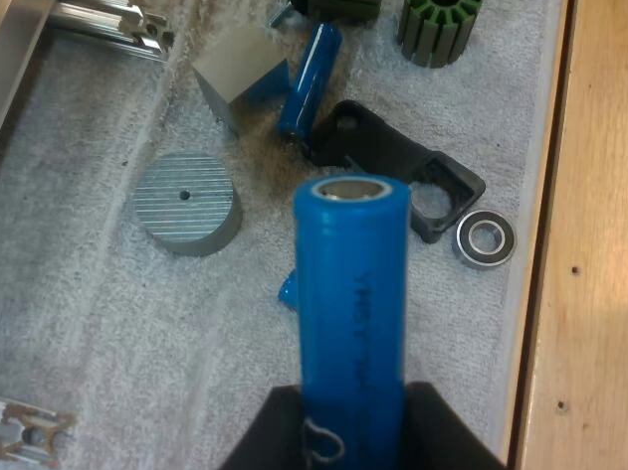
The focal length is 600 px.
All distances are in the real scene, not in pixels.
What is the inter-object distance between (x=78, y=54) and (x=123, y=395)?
0.198 meters

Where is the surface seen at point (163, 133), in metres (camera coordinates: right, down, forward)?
(-0.084, -0.057, 0.344)

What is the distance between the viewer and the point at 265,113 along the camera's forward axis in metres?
0.343

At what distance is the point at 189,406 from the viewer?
11.91 inches

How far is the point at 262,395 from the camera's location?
0.303 m

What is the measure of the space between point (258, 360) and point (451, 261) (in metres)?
0.113

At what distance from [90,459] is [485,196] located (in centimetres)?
24.3

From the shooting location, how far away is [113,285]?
32.1cm

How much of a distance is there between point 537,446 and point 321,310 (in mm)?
259

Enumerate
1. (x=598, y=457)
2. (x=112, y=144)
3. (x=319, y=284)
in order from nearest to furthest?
1. (x=319, y=284)
2. (x=598, y=457)
3. (x=112, y=144)

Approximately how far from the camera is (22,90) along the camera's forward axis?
13.89 inches

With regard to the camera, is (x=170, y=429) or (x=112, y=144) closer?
(x=170, y=429)

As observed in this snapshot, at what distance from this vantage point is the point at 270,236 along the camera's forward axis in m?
0.327

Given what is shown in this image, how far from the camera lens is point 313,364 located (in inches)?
3.30

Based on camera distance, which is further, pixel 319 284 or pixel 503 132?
pixel 503 132

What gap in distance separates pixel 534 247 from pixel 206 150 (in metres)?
0.187

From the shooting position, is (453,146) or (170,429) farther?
(453,146)

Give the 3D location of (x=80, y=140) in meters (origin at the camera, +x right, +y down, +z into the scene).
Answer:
(-0.130, -0.053, 0.344)

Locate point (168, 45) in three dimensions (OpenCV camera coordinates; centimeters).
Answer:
(-8.4, -11.0, 35.7)

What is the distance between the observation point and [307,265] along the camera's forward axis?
0.256 ft

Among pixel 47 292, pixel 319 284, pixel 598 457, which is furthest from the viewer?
pixel 47 292

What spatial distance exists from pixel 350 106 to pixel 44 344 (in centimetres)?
20.3

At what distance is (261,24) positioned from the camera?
36.3cm
